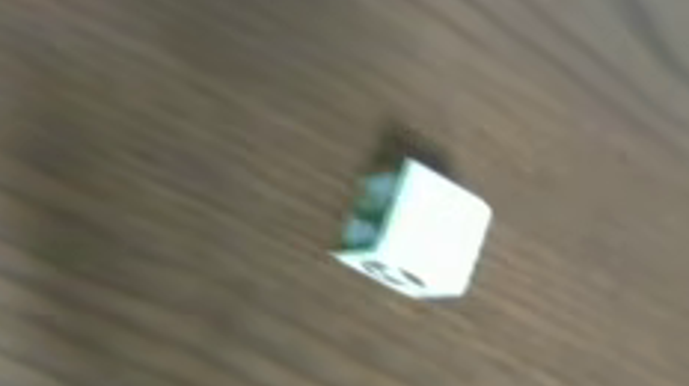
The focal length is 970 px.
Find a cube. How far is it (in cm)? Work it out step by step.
Pixel: (420, 218)
Edge pixels: (356, 200), (476, 260)
Size in pixels = sqrt((476 - 356)^2 + (260 - 200)^2) = 134 px
Physical size ≈ 4.1 cm
Distance from the camera = focal length * physical size / size in pixels = 970 * 4.1 / 134 = 29.7 cm
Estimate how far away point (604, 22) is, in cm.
35.7
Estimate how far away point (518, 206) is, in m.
0.34
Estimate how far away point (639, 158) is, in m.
0.36
